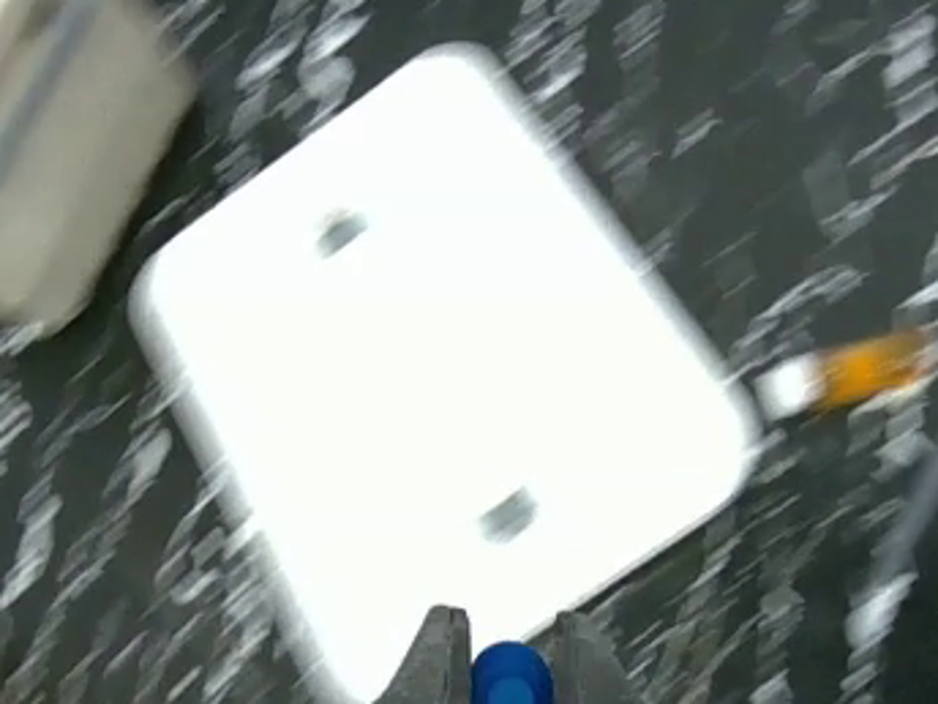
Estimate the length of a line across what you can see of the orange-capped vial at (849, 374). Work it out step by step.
True size ≈ 7.1 cm
Opposite edges: (759, 397), (926, 356)
Size in the image = √((926 - 759)² + (397 - 356)²) = 172 px
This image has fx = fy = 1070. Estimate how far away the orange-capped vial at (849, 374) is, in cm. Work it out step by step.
Depth = focal length × true size / size in the image = 1070 × 7.1 / 172 = 44.2 cm
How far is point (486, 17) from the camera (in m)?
0.57
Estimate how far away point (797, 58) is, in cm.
50.8
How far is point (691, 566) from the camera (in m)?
0.46
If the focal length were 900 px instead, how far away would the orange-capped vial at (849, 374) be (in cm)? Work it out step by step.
Depth = focal length × true size / size in the image = 900 × 7.1 / 172 = 37.2 cm
